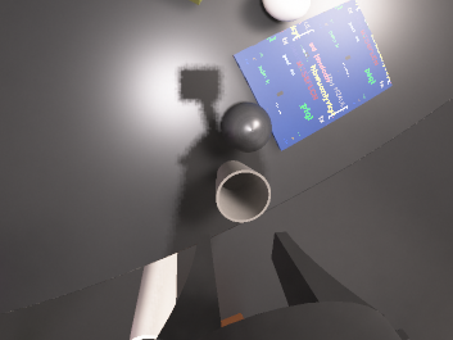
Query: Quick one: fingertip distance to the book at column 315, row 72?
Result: 35 centimetres
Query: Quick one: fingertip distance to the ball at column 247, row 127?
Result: 24 centimetres
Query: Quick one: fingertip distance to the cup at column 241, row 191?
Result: 29 centimetres
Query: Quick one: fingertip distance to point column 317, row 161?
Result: 35 centimetres
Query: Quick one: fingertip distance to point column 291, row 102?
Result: 32 centimetres
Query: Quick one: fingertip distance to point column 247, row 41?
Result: 33 centimetres
